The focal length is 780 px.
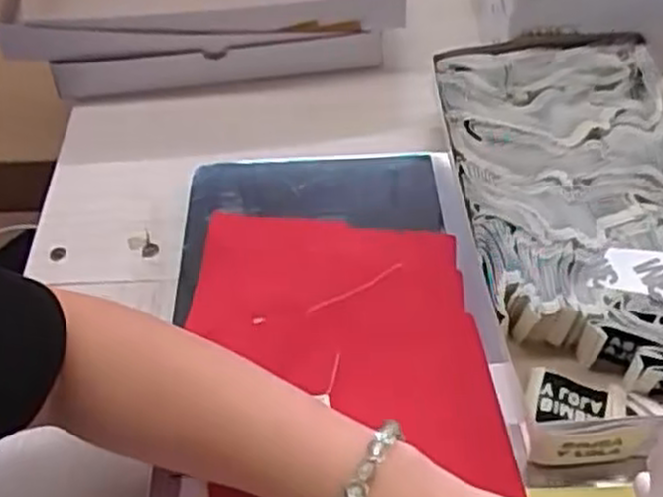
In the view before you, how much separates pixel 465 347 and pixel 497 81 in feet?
0.70

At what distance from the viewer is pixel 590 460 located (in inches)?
16.60

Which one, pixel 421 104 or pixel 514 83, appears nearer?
pixel 514 83

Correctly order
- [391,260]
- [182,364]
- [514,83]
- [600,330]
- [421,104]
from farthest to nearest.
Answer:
[421,104] > [514,83] > [391,260] > [600,330] > [182,364]

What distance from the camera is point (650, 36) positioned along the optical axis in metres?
0.60

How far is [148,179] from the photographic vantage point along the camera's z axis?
0.60 meters

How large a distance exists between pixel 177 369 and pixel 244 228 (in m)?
0.18

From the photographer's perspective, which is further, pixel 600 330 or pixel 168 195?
pixel 168 195

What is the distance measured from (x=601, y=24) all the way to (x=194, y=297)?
364 mm

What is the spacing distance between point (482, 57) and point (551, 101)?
6.6 cm

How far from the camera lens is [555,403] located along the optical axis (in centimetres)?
44.3

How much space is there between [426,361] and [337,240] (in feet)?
0.37

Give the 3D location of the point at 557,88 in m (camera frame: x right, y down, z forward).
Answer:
(0.161, -0.115, 0.566)

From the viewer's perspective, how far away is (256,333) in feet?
1.57

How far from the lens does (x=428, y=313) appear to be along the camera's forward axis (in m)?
0.49

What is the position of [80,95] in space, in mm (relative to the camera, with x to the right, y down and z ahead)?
(-210, -128, 645)

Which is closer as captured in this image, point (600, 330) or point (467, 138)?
point (600, 330)

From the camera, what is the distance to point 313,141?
0.62 meters

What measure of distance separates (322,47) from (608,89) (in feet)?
0.74

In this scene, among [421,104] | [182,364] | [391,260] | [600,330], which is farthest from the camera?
[421,104]

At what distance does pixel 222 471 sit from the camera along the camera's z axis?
37.8 centimetres

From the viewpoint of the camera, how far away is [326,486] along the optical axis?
1.172 feet

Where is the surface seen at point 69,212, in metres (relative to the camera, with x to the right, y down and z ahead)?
(-0.198, -0.027, 0.583)
